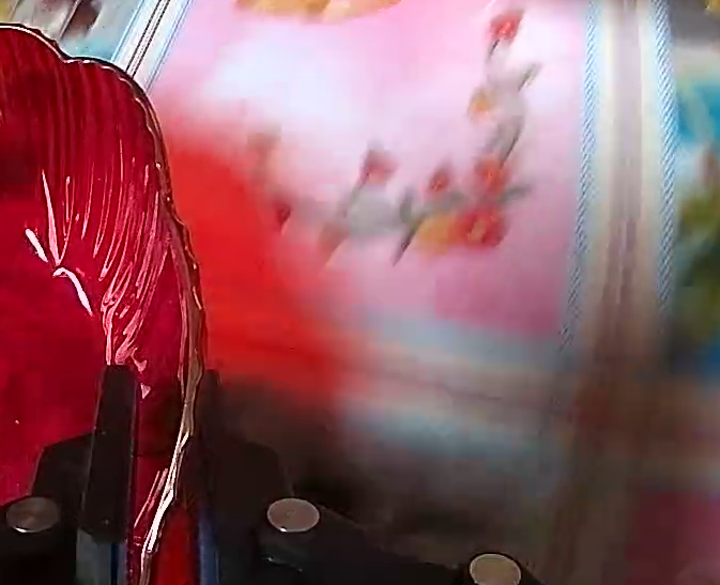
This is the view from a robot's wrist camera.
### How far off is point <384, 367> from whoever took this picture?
13.6 cm

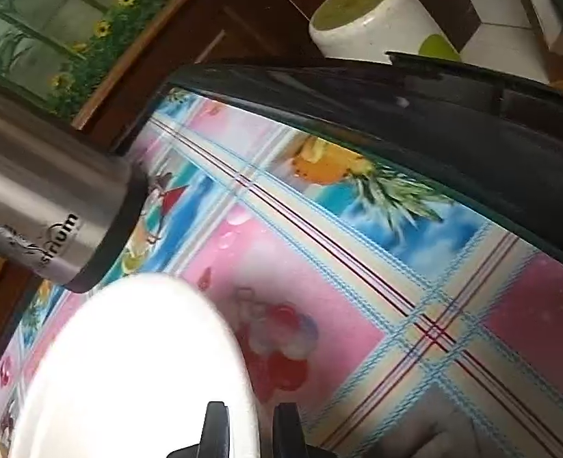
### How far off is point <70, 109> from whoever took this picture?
99.8 cm

